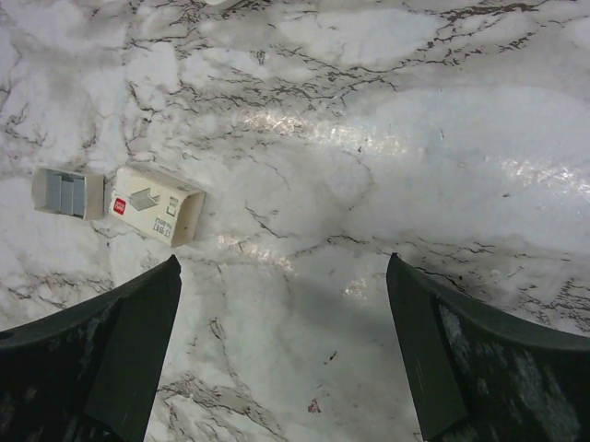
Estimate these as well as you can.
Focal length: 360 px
- What's the depth of pixel [444, 400] in this frame, in centimetres?
= 9
- Estimate the camera's range to the white box at [159, 204]. Measure in centimetres.
= 20
- Of the two, the staples at [67, 193] and pixel [338, 179], which is closest to the camera?
= pixel [338, 179]
- I want to know how far pixel [476, 191] is from the camera. Measure in centimetres.
= 15
